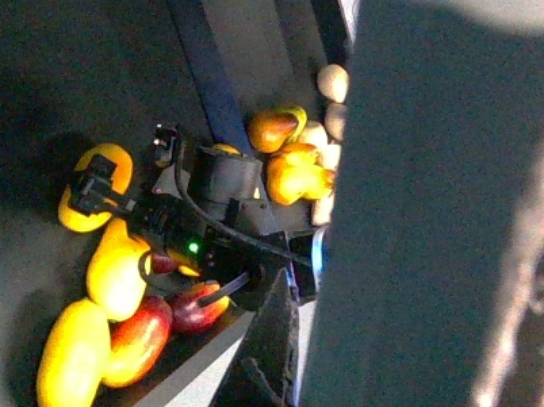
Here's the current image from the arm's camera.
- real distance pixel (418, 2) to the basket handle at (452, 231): 2.7 centimetres
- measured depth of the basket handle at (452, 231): 6.2 centimetres
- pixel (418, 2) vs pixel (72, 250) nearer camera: pixel (418, 2)
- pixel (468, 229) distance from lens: 6.1 centimetres
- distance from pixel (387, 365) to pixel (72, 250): 53.1 centimetres
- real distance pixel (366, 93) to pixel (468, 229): 2.0 centimetres
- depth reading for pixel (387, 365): 6.5 centimetres
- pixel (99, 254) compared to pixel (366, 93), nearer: pixel (366, 93)
